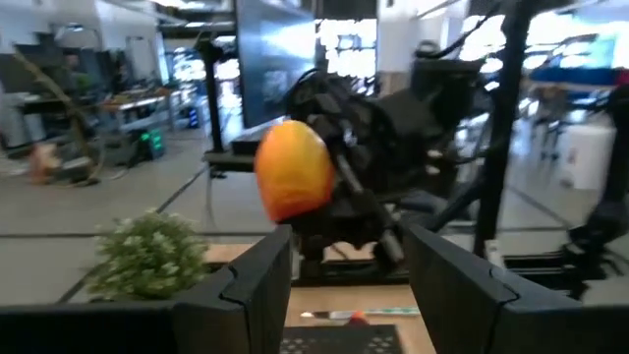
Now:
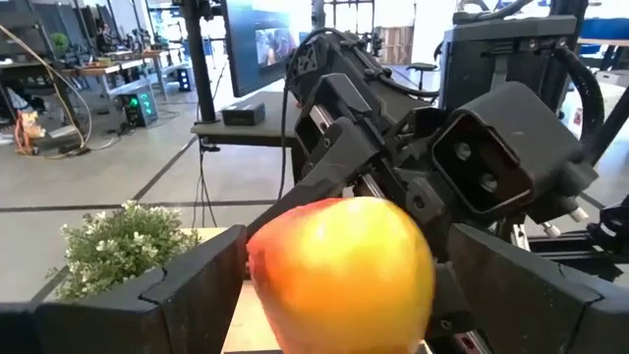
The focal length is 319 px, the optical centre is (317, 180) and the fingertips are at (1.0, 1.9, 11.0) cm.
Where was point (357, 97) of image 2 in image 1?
[333, 105]
